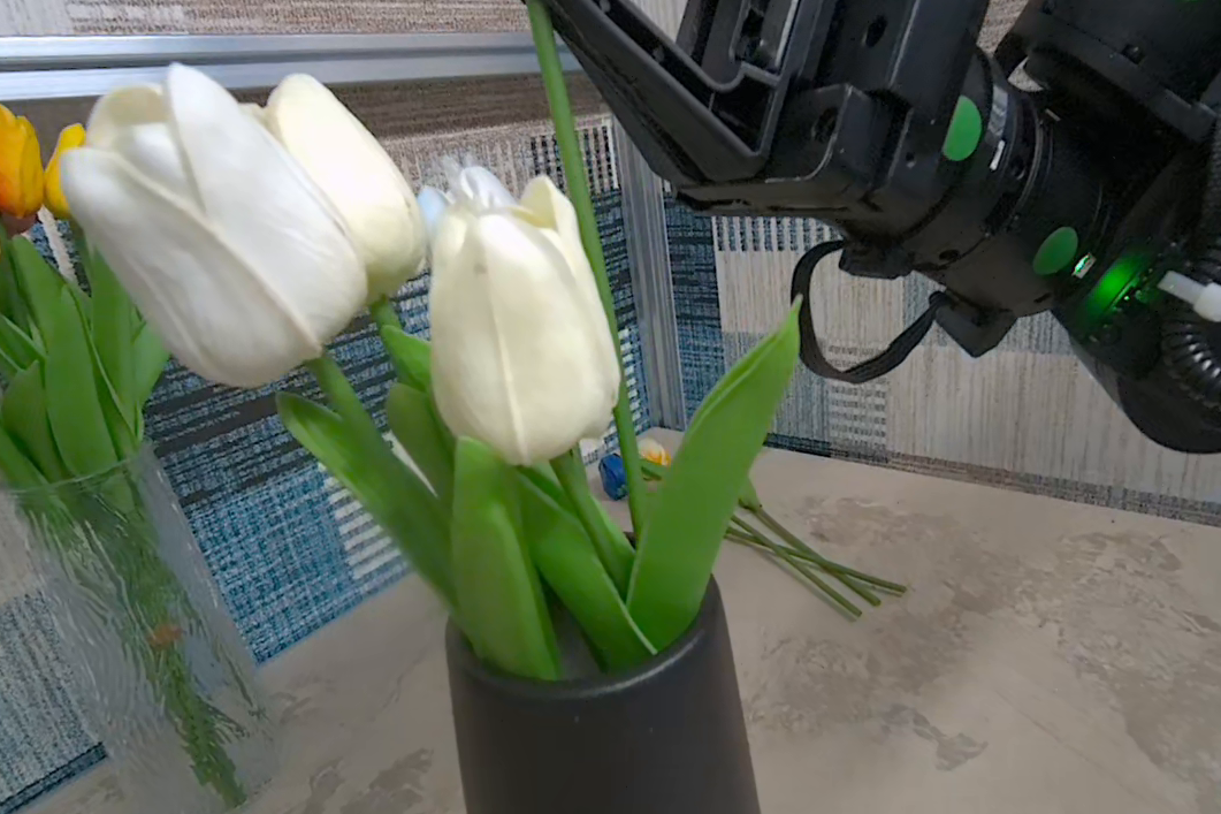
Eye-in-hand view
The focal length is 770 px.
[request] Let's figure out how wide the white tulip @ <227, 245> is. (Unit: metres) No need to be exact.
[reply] 0.03 m
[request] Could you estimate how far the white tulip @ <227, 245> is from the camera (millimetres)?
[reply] 119 mm
